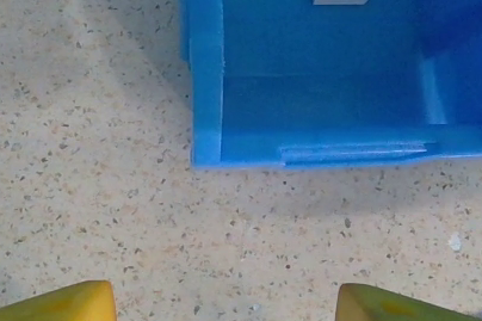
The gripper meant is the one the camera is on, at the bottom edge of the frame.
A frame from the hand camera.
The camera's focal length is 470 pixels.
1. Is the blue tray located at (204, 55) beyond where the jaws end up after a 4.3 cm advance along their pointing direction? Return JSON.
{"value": true}
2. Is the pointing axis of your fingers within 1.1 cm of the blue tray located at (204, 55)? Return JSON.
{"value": false}
